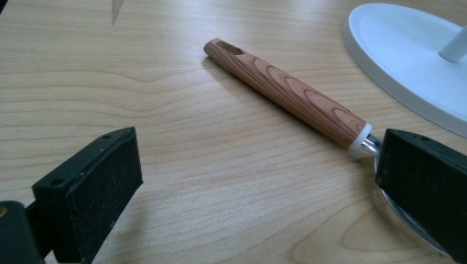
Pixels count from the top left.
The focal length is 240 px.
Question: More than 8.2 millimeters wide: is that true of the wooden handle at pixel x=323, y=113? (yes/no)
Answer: yes

